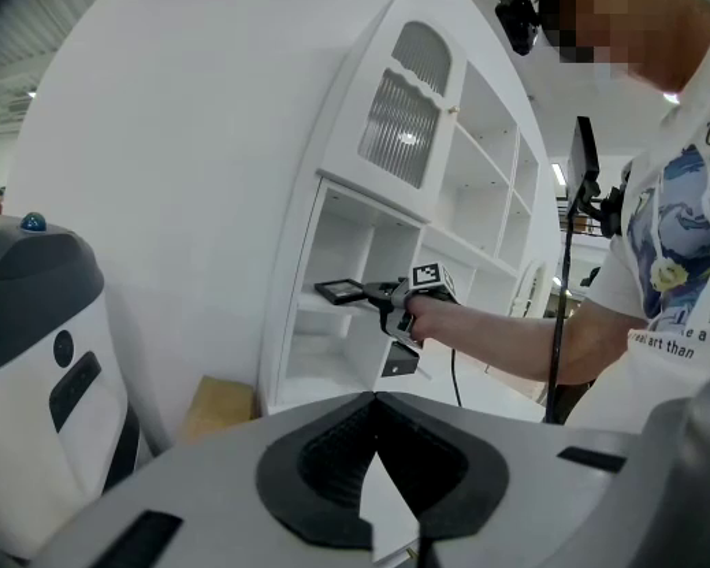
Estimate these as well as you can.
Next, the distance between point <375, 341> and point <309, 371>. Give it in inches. 8.3 inches.
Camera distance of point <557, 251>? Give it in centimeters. 175.8 centimeters.
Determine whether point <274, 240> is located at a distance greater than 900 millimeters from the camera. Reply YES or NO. NO.
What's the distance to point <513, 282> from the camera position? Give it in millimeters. 826 millimeters.
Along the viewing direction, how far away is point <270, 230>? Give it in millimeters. 547 millimeters.
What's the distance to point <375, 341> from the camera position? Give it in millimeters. 583 millimeters.
